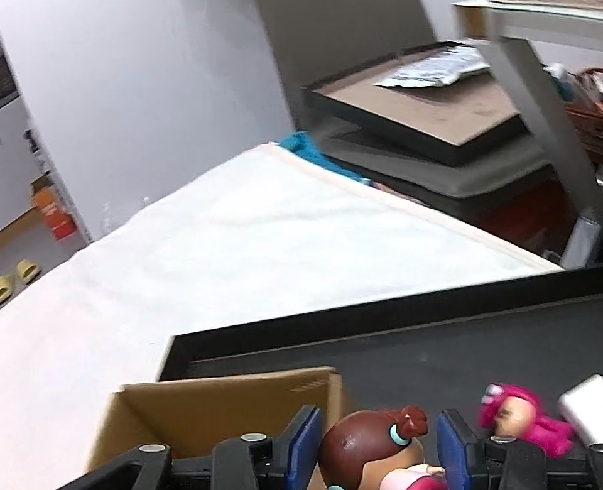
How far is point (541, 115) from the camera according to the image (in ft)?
1.472

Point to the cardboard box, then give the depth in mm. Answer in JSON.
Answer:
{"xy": [217, 412], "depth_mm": 264}

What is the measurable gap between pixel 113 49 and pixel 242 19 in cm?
47.6

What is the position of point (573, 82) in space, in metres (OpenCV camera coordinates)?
(0.329, -0.217, 0.494)

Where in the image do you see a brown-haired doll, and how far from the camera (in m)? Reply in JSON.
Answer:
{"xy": [374, 472], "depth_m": 0.110}

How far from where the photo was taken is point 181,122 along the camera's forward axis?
1617mm

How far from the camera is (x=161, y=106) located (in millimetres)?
1565

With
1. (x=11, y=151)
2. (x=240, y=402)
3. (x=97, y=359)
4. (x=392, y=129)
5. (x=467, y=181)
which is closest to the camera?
(x=240, y=402)

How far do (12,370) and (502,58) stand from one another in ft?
2.211

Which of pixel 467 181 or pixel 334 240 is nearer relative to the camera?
pixel 334 240

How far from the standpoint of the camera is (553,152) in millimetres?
517

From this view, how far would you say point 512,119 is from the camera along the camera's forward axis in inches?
25.03

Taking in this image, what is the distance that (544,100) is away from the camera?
0.436 metres

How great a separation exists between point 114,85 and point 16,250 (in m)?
1.274

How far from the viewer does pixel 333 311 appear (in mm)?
367

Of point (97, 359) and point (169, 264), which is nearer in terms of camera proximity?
point (97, 359)

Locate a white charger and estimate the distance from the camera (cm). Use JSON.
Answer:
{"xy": [600, 412], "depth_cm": 23.5}

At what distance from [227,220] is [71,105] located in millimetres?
1134

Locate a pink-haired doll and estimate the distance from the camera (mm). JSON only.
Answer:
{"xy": [521, 424], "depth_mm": 242}

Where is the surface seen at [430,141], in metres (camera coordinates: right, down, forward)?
(0.172, -0.144, 0.614)

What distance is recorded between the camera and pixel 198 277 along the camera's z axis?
542 millimetres

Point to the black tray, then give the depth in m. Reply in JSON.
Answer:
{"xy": [493, 330], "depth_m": 0.337}
